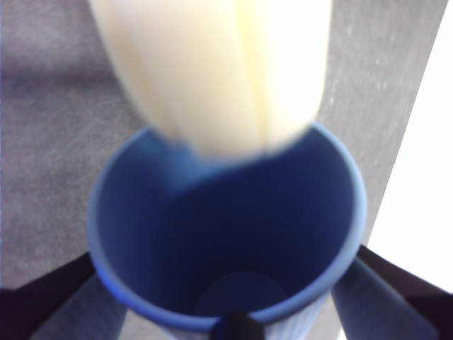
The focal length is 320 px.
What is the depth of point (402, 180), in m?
0.66
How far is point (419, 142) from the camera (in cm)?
62.9
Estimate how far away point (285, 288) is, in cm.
15.7
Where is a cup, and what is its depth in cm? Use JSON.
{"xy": [197, 240], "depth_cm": 14.5}
